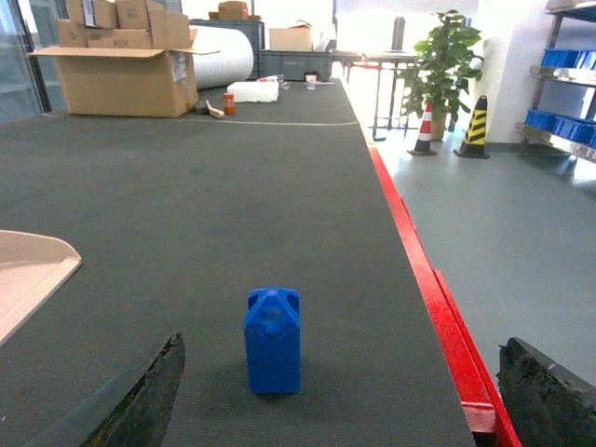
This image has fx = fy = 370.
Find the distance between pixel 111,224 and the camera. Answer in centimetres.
About 65.3 cm
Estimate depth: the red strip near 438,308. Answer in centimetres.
About 45.7 cm
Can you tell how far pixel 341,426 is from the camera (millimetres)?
About 303 mm
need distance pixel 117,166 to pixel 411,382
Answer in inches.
About 34.6 in
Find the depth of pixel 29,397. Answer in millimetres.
About 325 mm
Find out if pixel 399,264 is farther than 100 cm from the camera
No
